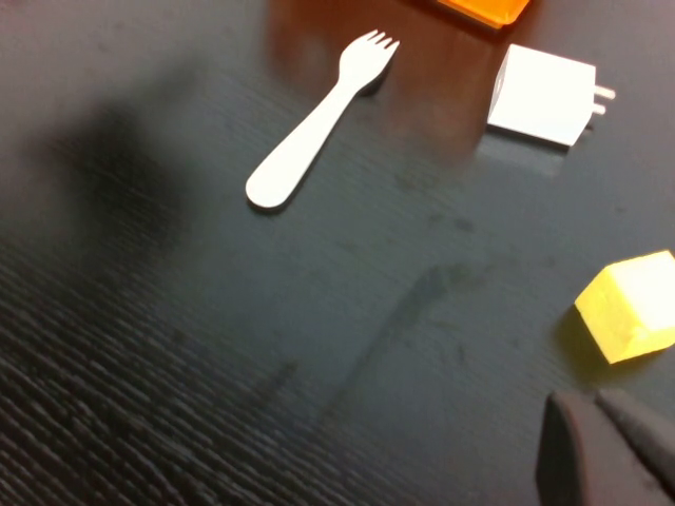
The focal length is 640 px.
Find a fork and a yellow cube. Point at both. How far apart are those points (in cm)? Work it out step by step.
Fork: pixel (317, 127), depth ≈ 36.8 cm
Yellow cube: pixel (632, 306), depth ≈ 29.0 cm
Difference across the image ≈ 17.4 cm
Depth difference = 36.8 - 29.0 = 7.8 cm
Total distance = √(difference across the image² + depth difference²) = √(17.4² + 7.8²) = 19.1 cm
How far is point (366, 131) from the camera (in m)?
0.375
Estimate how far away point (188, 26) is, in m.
0.401
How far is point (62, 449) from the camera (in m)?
0.260
